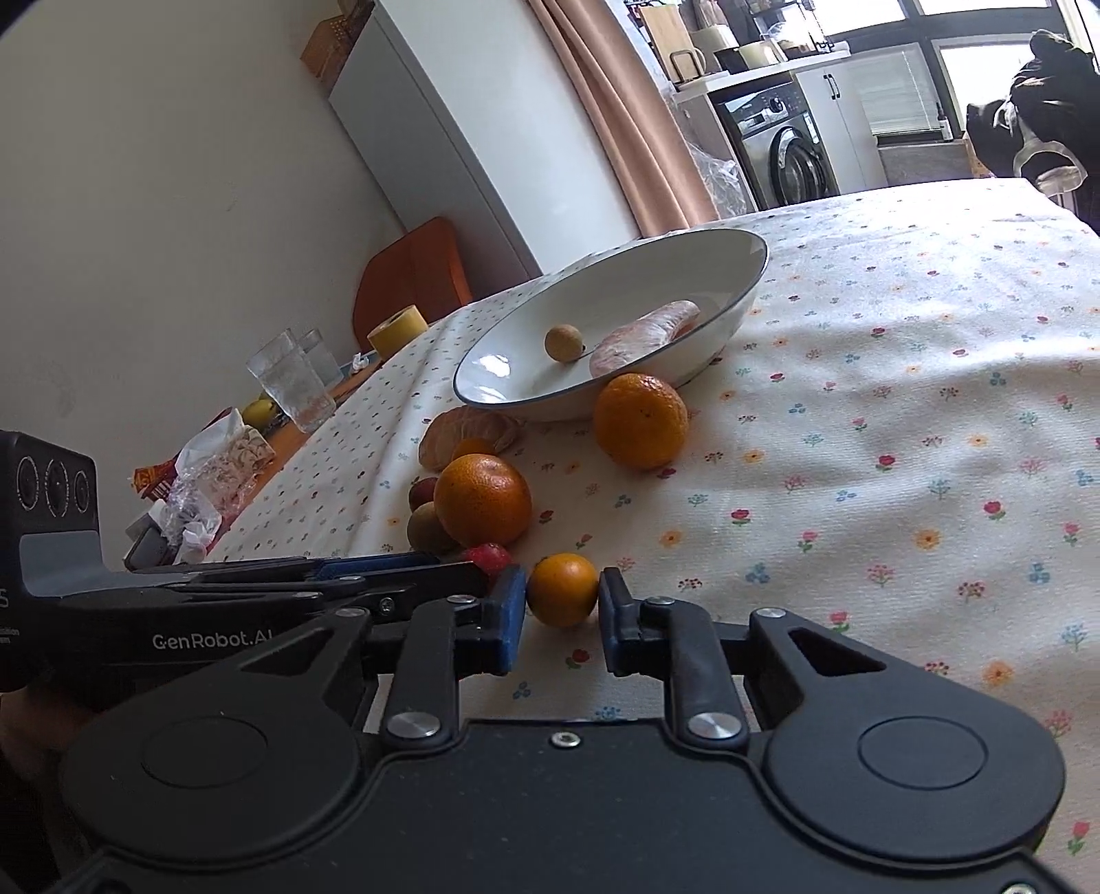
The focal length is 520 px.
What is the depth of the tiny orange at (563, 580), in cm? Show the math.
True span ≈ 2.0 cm
Edges: (557, 627), (567, 552)
Apparent span = √((567 − 557)² + (627 − 552)²) = 76 px
Distance from the camera = focal length × true span / apparent span = 520 × 2.0 / 76 = 13.7 cm
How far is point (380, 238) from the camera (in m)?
1.343
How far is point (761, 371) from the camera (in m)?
0.228
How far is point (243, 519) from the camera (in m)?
0.435
